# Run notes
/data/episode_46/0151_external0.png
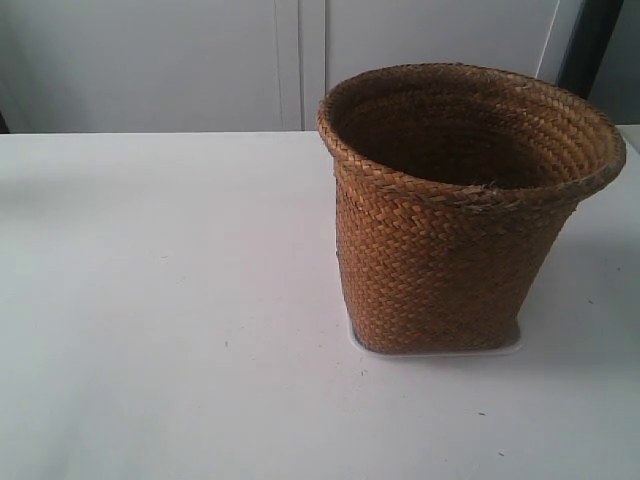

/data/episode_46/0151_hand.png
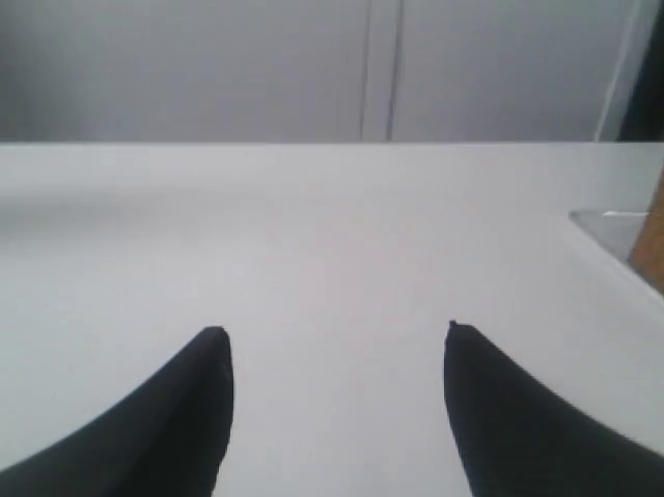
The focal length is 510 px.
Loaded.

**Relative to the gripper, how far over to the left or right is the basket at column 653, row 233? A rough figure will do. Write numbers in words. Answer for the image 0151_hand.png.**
Twenty-six centimetres to the right

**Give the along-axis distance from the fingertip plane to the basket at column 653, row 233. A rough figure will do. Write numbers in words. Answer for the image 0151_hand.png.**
Twenty-eight centimetres

